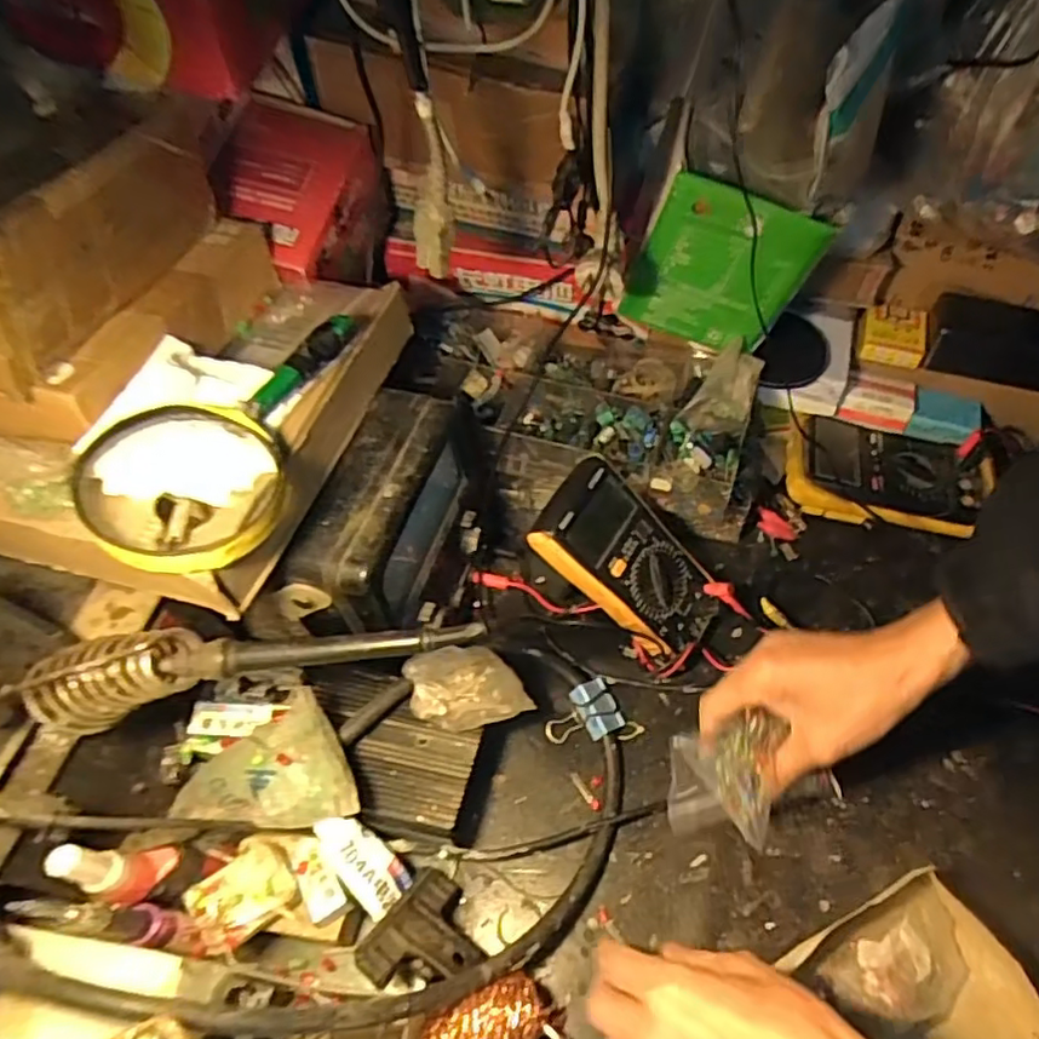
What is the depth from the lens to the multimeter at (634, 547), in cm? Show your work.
Edges: (553, 492), (701, 641)
Physical size across the line of sight ≈ 16.1 cm
Size in the image = √((701 − 553)² + (641 − 492)²) = 210 px
Focal length ≈ 740 px
Distance = focal length × physical size / size in the image = 740 × 16.1 / 210 = 56.7 cm
